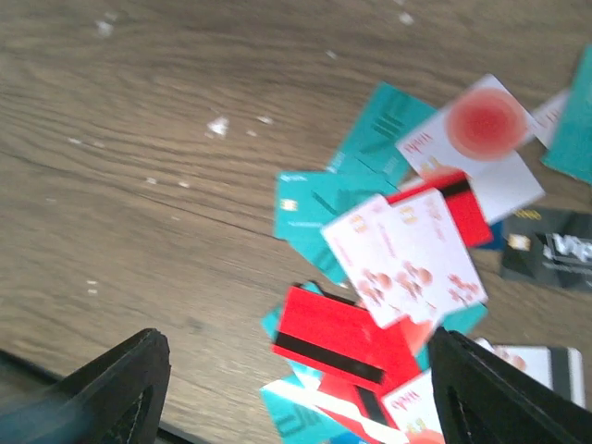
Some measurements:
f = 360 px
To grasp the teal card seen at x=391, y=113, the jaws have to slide right.
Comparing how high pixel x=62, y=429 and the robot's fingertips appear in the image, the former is lower.
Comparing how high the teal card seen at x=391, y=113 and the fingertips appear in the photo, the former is higher.
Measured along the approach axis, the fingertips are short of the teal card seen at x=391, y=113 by 217 mm.
